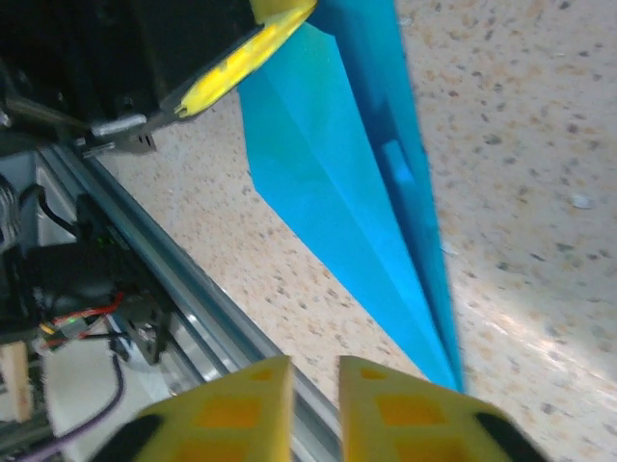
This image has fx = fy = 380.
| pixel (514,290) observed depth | 11.8 cm. |
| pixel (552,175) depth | 10.7 cm. |
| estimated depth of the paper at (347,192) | 15.8 cm. |
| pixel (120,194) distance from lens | 33.5 cm. |
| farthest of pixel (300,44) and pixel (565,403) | Pixel (300,44). |
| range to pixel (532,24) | 10.5 cm. |
